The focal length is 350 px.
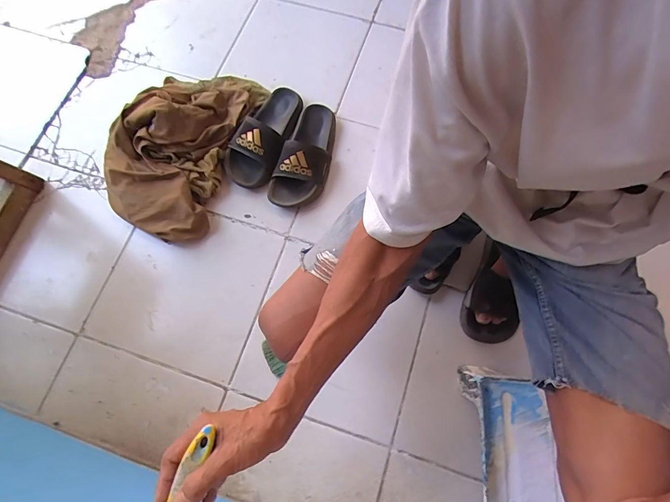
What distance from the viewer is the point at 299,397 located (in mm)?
373

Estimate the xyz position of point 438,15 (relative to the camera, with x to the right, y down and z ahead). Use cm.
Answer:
(6.2, -14.0, 20.9)

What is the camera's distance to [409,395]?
662 mm

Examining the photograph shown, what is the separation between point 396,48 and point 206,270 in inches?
28.85

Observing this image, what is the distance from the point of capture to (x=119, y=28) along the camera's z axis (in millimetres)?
950

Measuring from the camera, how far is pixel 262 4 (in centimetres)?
94.6

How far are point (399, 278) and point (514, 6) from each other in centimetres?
26.5

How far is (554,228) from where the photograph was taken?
40.3cm

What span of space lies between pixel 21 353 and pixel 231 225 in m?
0.476

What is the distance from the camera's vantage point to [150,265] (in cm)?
72.3

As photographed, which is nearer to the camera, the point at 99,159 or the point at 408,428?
the point at 408,428

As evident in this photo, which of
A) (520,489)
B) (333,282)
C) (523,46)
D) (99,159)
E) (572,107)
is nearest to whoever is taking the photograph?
(523,46)

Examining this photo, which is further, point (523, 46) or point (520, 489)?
point (520, 489)

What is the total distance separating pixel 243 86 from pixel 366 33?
1.167ft

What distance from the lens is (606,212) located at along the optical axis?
38.5 centimetres

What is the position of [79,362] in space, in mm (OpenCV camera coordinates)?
(-496, 217, 683)

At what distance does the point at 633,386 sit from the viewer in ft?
1.308

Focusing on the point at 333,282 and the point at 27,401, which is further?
the point at 27,401

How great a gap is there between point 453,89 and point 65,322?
815 millimetres

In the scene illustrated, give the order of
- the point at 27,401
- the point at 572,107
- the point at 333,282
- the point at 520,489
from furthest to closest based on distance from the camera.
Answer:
the point at 27,401
the point at 520,489
the point at 333,282
the point at 572,107

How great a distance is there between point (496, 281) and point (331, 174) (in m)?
0.402

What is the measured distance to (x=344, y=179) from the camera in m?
0.793

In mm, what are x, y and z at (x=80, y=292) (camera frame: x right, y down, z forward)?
(-522, 85, 722)
